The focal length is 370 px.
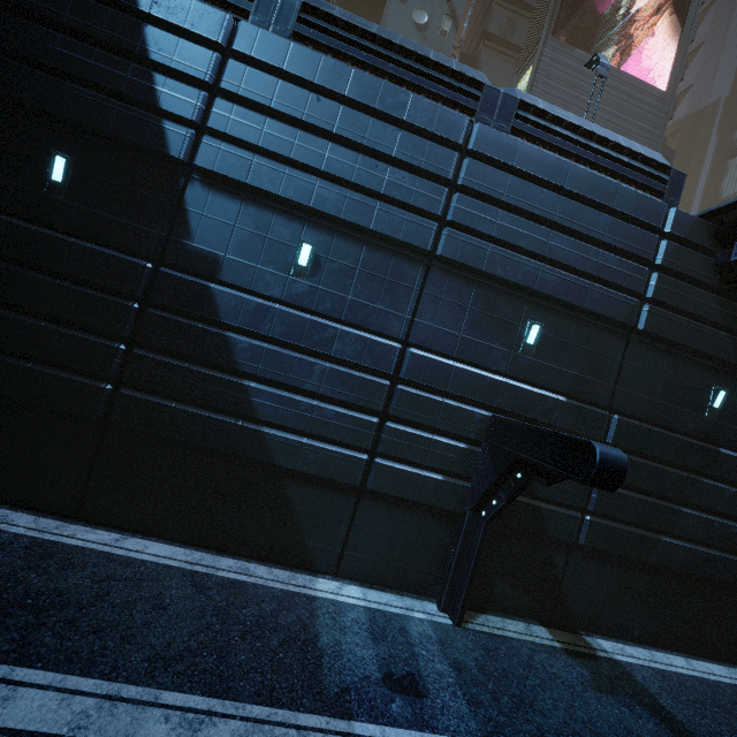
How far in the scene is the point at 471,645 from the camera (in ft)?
26.2

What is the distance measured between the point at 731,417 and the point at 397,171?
11788 millimetres

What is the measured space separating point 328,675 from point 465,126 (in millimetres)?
11960

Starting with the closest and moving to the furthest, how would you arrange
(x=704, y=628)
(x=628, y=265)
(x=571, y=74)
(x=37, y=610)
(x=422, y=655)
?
(x=37, y=610), (x=422, y=655), (x=628, y=265), (x=704, y=628), (x=571, y=74)

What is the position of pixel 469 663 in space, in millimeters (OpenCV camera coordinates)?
(2020, 5921, 7387)

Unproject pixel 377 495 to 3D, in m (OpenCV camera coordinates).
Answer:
(0.21, 3.16, 9.16)

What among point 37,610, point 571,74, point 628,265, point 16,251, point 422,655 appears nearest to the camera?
point 37,610

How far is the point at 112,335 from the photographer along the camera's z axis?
26.6 feet

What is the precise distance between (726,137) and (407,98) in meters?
52.6

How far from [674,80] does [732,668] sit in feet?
100

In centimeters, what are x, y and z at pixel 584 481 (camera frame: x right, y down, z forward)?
(345, 181, 589)

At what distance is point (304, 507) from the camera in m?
8.89

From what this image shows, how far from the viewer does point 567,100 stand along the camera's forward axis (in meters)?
21.8

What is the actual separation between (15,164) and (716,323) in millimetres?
17849

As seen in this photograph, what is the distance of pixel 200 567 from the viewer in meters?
7.86

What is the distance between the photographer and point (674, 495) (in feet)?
33.4

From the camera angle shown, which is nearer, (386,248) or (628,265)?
(386,248)

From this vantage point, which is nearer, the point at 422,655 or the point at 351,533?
the point at 422,655

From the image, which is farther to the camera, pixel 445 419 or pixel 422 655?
pixel 445 419

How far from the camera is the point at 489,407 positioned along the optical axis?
9.42 m

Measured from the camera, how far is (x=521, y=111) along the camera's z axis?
996 cm

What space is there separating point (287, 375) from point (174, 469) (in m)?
3.33

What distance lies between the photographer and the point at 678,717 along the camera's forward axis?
25.2ft
